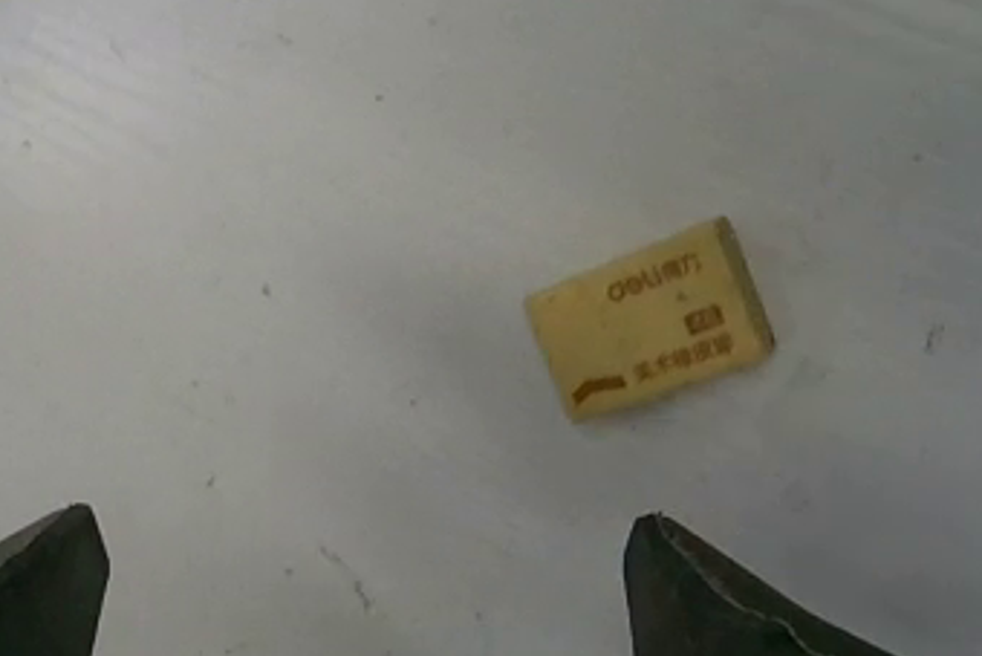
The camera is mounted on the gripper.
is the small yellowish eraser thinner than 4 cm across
Yes.
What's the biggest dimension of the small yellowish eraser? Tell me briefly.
3 cm or so.
